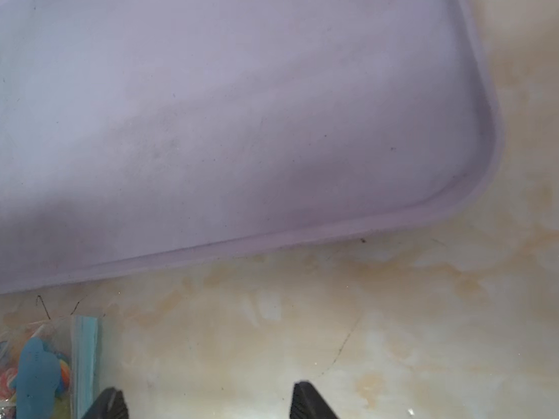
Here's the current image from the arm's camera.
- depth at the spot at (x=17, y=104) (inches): 10.5
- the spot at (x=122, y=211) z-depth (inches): 8.6
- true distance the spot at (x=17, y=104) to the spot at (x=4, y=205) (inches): 3.4
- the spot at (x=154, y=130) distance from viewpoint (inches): 8.5
